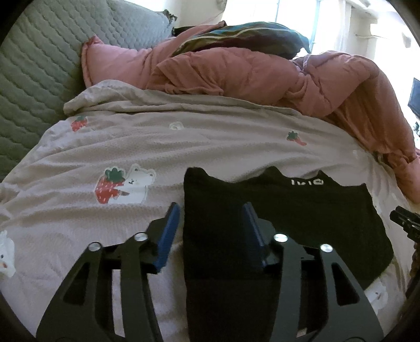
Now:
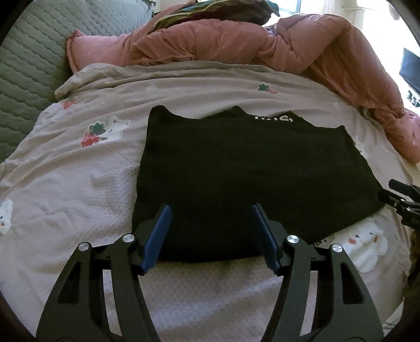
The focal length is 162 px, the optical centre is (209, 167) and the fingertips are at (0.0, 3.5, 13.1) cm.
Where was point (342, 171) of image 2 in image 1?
[363, 241]
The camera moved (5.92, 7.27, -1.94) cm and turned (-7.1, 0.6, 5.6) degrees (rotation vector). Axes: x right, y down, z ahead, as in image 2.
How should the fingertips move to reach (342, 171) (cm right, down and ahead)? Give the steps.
Match in image 1: (363, 241)
Lens distortion: too large to triangulate
Depth by eye ≈ 18.9 cm
Right of the camera ≈ 20.7 cm
Down from the camera ≈ 0.5 cm
Offset = (right, down, depth) - fingertips = (20.7, 0.5, 18.9) - (0.0, 3.5, 13.1) = (20.7, -3.0, 5.8) cm
Between the fingers? no
